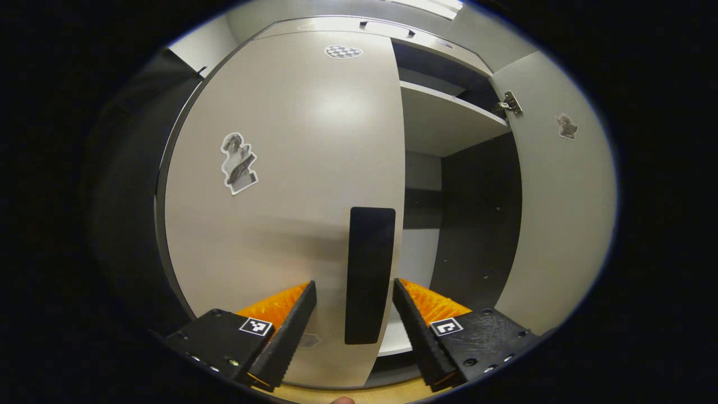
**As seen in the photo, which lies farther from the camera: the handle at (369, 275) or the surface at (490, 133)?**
Between the surface at (490, 133) and the handle at (369, 275), the one that lies farther from the camera is the surface at (490, 133).

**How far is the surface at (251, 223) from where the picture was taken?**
In this image, the depth of the surface at (251, 223) is roughly 4.8 in.

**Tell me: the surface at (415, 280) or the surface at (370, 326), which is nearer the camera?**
Between the surface at (415, 280) and the surface at (370, 326), the lens is nearest to the surface at (370, 326).

